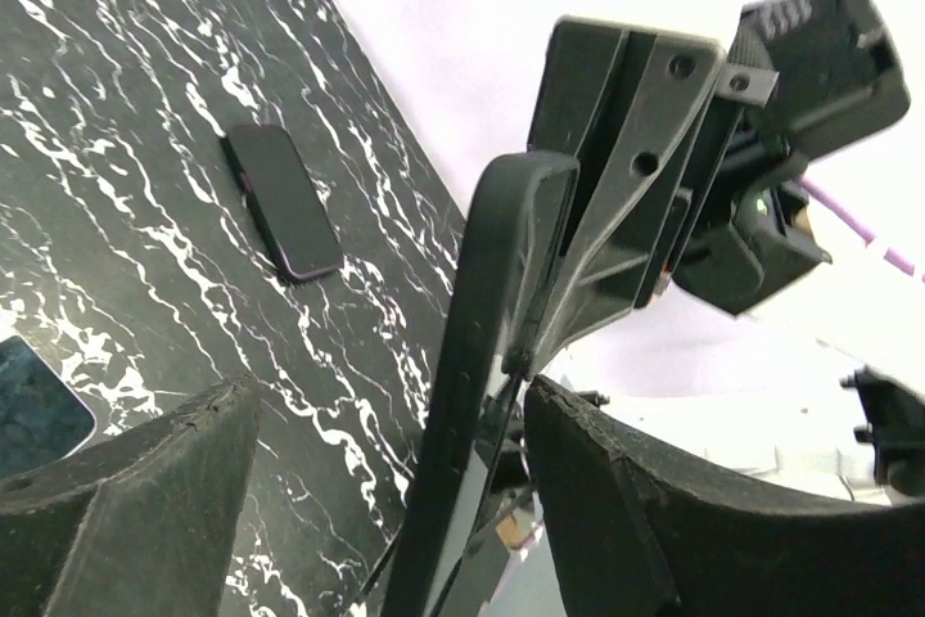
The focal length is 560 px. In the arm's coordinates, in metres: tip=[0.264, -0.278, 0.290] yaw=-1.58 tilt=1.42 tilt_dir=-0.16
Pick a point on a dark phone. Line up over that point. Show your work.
Dark phone: pixel (297, 232)
Going straight down, the gripper lands at: (389, 380)
Offset right in the image ≈ 0.131 m (measured parallel to the ground, though from here the point appears left of the landing spot)
Offset up in the image ≈ 0.245 m
Image right, in the arm's axes = (cos(yaw), sin(yaw)) = (cos(-1.58), sin(-1.58)) = (-0.009, -1.000)
Image up, in the arm's axes = (-sin(yaw), cos(yaw)) = (1.000, -0.009)
Move = offset right * image right + offset up * image up = 0.131 * (-0.009, -1.000) + 0.245 * (1.000, -0.009) = (0.244, -0.133) m
New position = tip + move = (0.264, -0.278) + (0.244, -0.133) = (0.508, -0.411) m
Distance to move = sqrt(0.244^2 + (-0.133)^2) = 0.278 m
Already lined up (within 0.02 m)? 0.278 >= 0.02, so no
